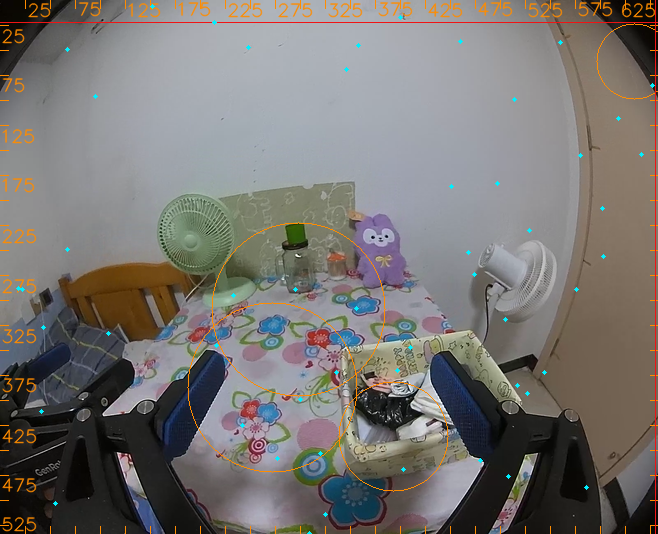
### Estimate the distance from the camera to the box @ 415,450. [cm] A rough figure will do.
19cm, roughly.

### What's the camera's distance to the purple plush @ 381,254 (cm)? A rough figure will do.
That's 68cm.

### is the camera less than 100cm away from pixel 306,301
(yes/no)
Yes

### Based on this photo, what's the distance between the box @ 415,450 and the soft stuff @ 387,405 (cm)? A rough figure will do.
About 9cm, straight-line.

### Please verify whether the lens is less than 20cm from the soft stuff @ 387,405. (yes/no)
No

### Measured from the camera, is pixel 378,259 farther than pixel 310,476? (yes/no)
Yes

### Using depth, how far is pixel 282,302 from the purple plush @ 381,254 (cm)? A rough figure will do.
That's roughly 30cm.

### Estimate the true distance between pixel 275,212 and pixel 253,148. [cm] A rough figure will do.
~22cm

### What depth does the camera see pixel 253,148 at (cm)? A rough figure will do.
Looks like 67cm.

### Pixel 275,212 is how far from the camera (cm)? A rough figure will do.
75cm.

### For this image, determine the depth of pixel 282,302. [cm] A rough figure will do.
Depth: 67cm.

